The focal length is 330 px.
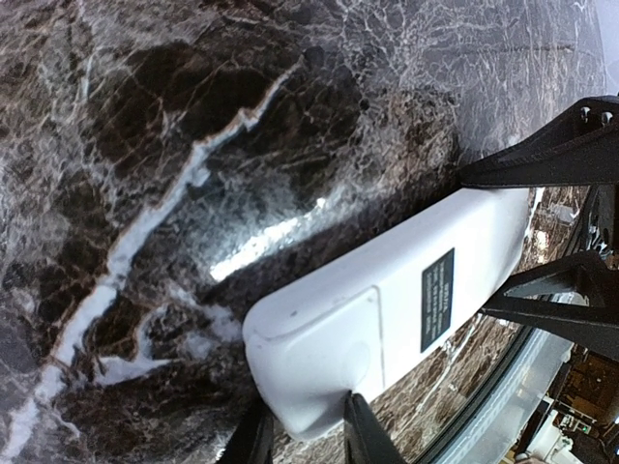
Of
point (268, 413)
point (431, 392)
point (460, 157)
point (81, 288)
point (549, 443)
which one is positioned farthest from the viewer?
point (549, 443)

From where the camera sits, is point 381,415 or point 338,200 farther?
point 381,415

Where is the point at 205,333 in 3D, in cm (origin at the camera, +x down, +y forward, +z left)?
(2.5, 8.0, 2.4)

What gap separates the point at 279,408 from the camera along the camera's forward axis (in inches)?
3.12

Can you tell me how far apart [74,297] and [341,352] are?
6.6 cm

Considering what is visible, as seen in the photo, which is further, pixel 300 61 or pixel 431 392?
pixel 431 392

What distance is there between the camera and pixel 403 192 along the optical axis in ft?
0.348

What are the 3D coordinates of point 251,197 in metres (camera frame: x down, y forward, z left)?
(-0.008, 0.078, 0.012)

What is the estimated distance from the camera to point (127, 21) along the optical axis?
52 millimetres

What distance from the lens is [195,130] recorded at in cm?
6.7

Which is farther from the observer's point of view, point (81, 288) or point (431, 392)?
point (431, 392)

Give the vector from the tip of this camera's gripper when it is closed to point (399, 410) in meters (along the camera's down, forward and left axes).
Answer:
(0.036, 0.055, -0.048)

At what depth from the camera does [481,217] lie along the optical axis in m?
0.102

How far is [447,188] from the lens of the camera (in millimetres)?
120

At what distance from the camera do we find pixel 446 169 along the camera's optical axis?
11.6 centimetres

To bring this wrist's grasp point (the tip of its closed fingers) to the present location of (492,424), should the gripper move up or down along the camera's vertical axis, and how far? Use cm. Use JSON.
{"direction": "down", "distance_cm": 16.0}

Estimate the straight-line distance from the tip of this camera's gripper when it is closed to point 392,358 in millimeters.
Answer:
30

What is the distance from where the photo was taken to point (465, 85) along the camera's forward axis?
11.3 cm

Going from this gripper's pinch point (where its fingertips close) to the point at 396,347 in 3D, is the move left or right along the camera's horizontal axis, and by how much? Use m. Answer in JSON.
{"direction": "right", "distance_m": 0.027}

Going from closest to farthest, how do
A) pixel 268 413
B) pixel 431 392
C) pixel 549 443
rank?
pixel 268 413
pixel 431 392
pixel 549 443

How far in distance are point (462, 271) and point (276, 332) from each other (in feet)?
0.227

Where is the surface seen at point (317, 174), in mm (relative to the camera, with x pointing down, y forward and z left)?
(-15, 86, -4)

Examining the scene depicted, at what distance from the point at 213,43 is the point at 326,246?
6.1 centimetres

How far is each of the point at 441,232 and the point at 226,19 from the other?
0.081 metres

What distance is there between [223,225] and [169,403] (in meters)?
0.052

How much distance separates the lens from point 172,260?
71mm

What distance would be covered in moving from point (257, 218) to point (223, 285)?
0.018 meters
